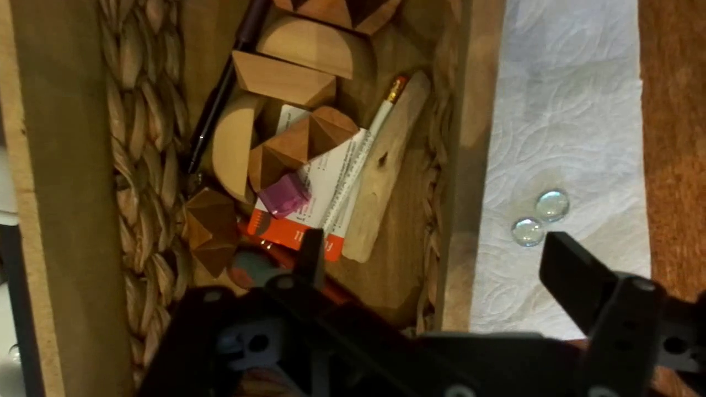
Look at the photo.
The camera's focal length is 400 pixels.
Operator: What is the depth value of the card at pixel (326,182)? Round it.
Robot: 26 centimeters
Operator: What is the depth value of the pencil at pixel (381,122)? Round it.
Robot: 25 centimeters
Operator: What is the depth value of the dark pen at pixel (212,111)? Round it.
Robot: 25 centimeters
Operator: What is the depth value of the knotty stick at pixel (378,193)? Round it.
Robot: 25 centimeters
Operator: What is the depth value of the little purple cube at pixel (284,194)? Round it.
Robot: 25 centimeters
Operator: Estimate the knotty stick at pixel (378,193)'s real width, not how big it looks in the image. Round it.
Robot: 2 centimeters
